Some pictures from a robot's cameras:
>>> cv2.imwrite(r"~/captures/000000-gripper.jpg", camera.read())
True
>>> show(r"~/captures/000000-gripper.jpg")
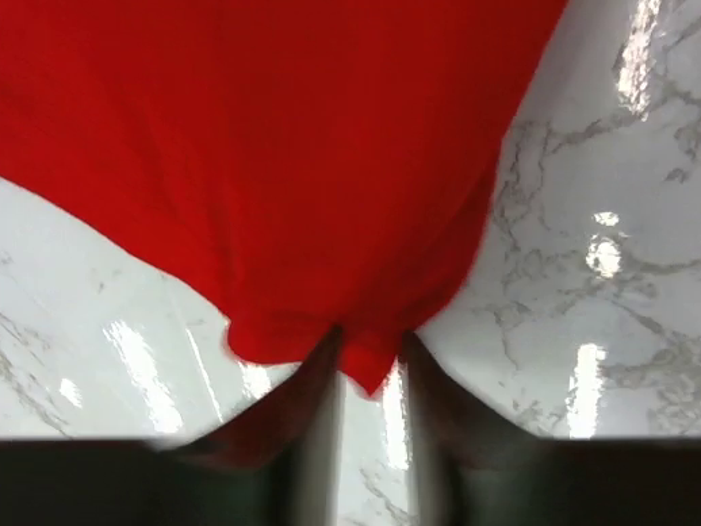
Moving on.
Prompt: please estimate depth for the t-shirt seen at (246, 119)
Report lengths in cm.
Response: 12.3

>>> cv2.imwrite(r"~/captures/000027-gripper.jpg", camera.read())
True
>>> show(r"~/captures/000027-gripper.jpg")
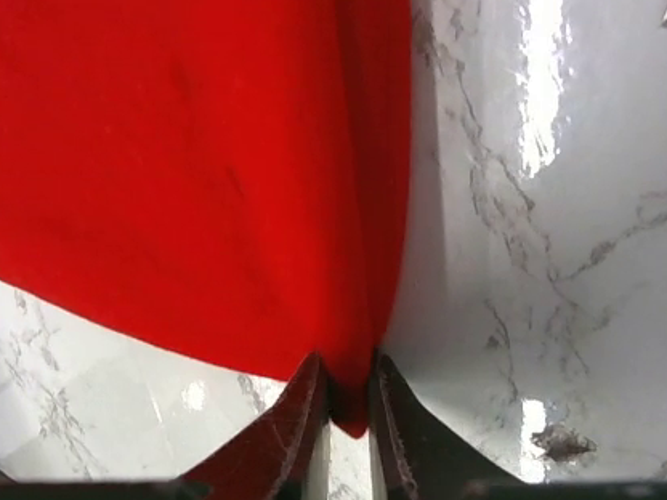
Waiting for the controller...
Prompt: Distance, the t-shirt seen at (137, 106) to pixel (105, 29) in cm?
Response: 1.8

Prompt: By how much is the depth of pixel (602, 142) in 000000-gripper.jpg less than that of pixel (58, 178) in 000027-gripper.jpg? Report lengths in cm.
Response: 8.6

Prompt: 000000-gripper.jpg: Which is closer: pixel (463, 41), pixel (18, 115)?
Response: pixel (463, 41)

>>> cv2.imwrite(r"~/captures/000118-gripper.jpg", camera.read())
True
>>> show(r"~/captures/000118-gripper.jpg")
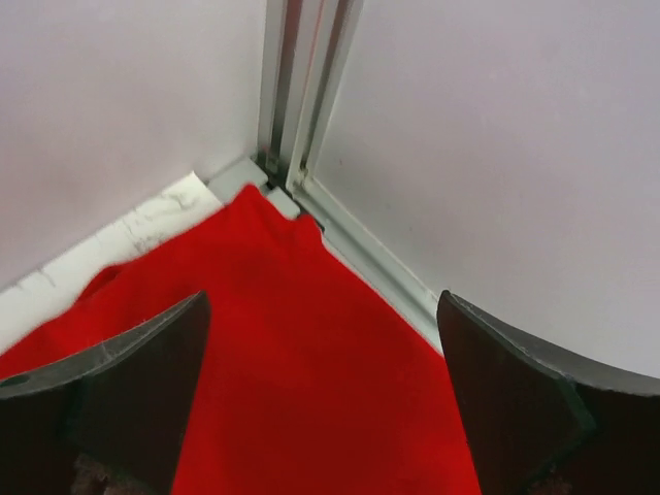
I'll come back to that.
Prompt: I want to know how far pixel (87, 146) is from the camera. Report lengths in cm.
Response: 15.6

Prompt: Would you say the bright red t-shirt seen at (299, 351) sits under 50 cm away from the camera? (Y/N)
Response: Y

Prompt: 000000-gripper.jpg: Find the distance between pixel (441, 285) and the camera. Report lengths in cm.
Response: 13.2

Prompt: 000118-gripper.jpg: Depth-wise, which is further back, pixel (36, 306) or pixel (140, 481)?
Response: pixel (36, 306)

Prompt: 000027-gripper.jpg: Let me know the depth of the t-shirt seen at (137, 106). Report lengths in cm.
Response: 15.5

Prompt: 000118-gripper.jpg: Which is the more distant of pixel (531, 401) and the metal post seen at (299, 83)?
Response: metal post seen at (299, 83)

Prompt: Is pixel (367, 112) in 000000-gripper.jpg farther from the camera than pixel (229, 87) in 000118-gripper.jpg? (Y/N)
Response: N

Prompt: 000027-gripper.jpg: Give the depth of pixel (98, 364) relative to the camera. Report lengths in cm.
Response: 25.9

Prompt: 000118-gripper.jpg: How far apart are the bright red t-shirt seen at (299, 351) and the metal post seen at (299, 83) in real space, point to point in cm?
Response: 13.7

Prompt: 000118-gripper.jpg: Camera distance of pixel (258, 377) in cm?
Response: 19.7

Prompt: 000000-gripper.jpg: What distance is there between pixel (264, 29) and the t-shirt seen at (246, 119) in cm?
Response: 2.1

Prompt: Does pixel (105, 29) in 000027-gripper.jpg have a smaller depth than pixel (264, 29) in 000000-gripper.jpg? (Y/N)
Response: N

